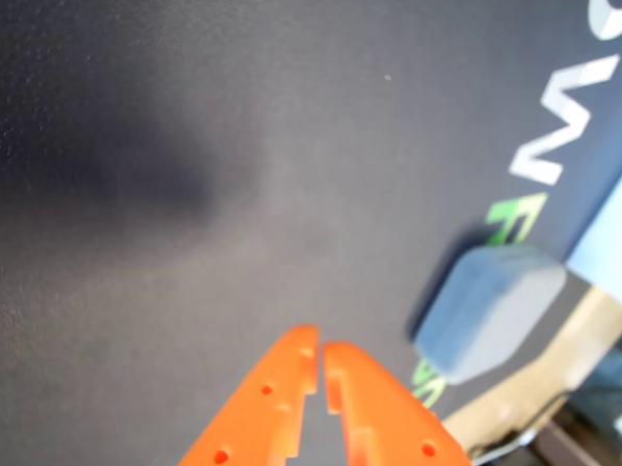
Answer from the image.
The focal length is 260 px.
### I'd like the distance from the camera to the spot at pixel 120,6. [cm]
8.2

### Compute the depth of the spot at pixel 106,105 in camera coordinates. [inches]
3.6

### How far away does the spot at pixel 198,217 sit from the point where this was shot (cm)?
12.3

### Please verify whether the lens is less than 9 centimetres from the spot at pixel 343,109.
No.

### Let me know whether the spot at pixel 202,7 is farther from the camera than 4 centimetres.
Yes.

